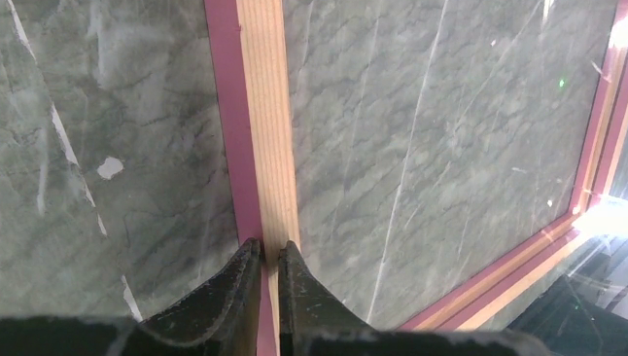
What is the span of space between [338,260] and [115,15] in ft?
0.457

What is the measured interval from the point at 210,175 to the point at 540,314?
0.384 metres

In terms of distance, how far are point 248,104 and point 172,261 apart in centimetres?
6.2

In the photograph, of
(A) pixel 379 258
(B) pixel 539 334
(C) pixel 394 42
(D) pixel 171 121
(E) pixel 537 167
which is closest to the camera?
(D) pixel 171 121

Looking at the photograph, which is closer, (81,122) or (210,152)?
(81,122)

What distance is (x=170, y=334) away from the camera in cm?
6.7

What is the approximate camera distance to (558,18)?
0.880 feet

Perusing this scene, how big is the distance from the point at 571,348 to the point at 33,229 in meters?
0.456

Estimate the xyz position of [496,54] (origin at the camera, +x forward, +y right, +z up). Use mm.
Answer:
(237, 99, 67)

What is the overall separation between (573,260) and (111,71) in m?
0.457

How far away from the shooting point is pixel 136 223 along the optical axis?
133 mm

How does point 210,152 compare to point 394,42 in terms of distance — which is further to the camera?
point 394,42

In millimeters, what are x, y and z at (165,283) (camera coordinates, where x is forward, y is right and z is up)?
(146, -53, -38)

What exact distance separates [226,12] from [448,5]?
121mm

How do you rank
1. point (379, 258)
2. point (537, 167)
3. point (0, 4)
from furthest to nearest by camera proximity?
point (537, 167) → point (379, 258) → point (0, 4)

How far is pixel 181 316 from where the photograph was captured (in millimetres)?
77

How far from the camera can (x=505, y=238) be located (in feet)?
1.035

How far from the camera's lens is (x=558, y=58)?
28.4cm

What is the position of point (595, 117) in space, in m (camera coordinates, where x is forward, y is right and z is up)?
(0.349, 0.224, 0.048)

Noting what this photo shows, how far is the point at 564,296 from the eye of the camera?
427mm

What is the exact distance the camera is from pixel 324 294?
0.307 ft

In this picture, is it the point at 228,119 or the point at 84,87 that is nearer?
the point at 84,87

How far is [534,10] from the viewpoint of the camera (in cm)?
24.8
